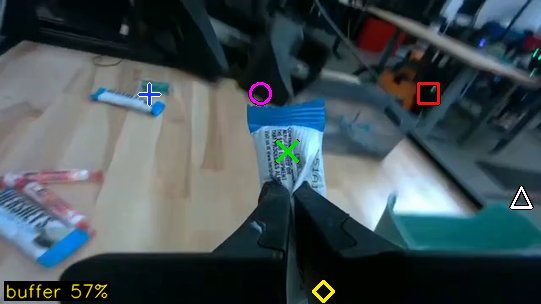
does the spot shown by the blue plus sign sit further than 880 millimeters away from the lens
no
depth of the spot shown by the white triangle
~2377 millimeters
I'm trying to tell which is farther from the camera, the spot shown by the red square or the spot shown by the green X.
the spot shown by the red square
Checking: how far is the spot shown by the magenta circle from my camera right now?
~175 millimeters
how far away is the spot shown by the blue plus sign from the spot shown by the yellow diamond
~434 millimeters
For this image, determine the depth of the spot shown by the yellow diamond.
~69 millimeters
